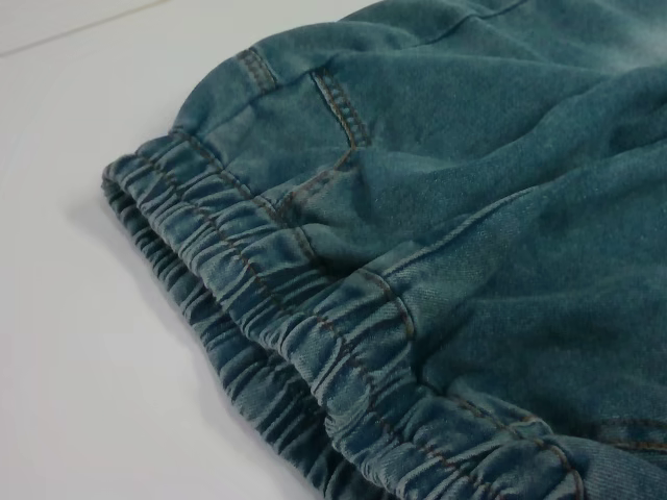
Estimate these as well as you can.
The straight-line distance between the surface at 416,46 and the gathered waistband at 313,333 is 20.1 cm.
Straight-line distance, the surface at 509,426 to the surface at 59,307: 17.2 cm.
The z-distance from the camera to the surface at 360,251 is 24.4 cm.
The camera sees the gathered waistband at 313,333 at a depth of 20.9 cm.
